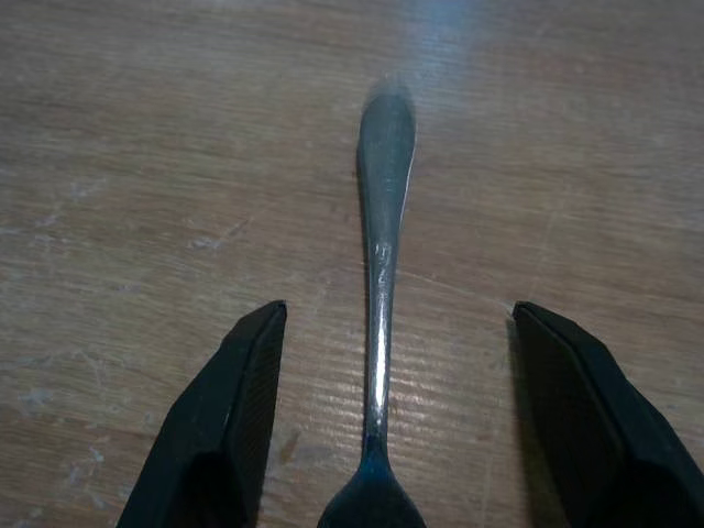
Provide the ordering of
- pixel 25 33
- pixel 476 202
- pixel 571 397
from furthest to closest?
pixel 25 33 → pixel 476 202 → pixel 571 397

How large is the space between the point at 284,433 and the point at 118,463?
3.5cm

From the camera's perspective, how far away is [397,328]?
0.360 ft

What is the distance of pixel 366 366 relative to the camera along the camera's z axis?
104 millimetres

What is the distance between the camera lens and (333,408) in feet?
0.331

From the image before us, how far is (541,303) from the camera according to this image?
0.114 m

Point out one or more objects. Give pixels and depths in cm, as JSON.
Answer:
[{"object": "spoon", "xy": [381, 276], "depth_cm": 10.9}]

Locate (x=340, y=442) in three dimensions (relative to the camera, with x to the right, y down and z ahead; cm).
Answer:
(-0.2, 3.9, 9.7)

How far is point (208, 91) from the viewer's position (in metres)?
0.144

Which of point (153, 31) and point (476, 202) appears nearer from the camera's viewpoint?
point (476, 202)

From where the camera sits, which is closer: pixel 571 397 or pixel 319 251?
pixel 571 397

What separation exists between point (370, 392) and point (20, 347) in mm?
83

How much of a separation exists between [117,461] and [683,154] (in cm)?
17.4

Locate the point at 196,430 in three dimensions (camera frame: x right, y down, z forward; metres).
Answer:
(-0.022, 0.024, 0.065)

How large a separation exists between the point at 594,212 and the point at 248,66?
0.118 metres

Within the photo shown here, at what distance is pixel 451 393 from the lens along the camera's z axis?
0.337 ft

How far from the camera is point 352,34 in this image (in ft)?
0.516

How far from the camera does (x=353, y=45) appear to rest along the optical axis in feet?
0.509
